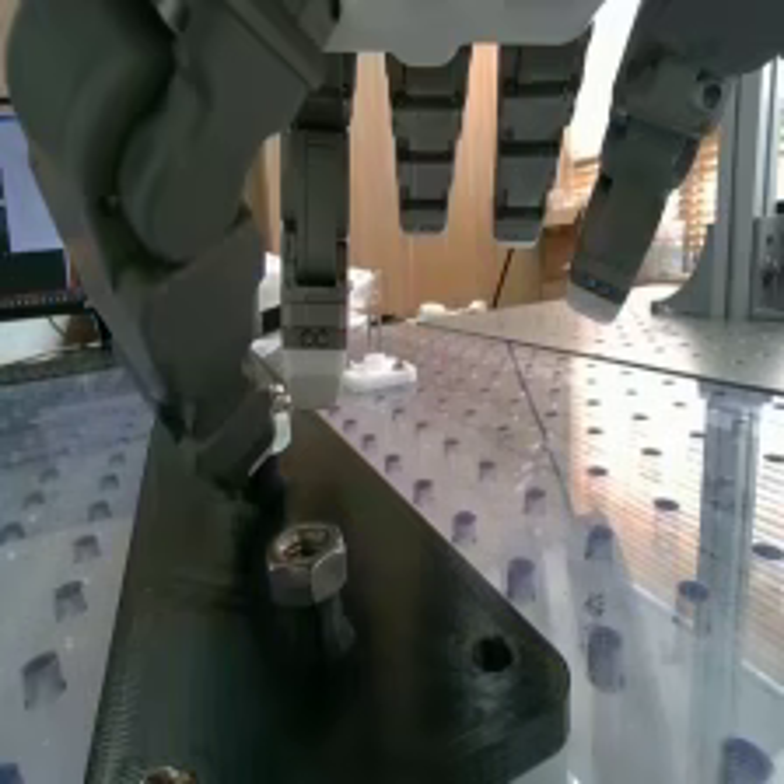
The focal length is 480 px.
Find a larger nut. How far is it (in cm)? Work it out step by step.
Location: (306, 565)
Endpoints: (267, 565), (344, 565)
Size in pixels = 344 - 267 = 77 px
Physical size ≈ 1.2 cm
Depth = focal length · physical size / size in pixels = 480 · 1.2 / 77 = 7.5 cm
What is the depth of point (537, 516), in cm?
13.2
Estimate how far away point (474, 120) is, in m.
2.976
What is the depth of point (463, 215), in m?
2.985
